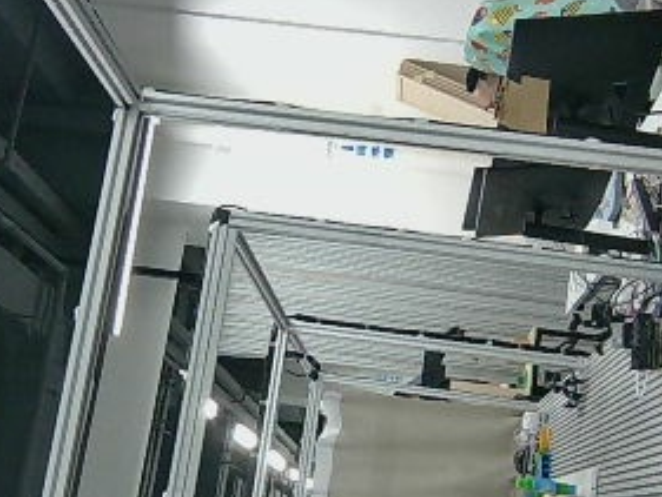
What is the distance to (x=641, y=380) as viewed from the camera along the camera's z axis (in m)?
2.401

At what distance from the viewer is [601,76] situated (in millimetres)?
2331

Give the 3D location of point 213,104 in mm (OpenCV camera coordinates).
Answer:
(-169, -206, 1574)

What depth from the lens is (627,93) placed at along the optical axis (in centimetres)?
234.5

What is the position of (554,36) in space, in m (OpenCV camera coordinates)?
(0.471, -0.446, 2.296)

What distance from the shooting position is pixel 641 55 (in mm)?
2292

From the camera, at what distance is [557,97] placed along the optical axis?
237.3 cm

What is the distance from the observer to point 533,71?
2347mm

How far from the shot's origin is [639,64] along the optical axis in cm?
230.3

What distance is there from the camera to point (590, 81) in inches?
92.20

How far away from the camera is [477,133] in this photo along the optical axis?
5.058ft
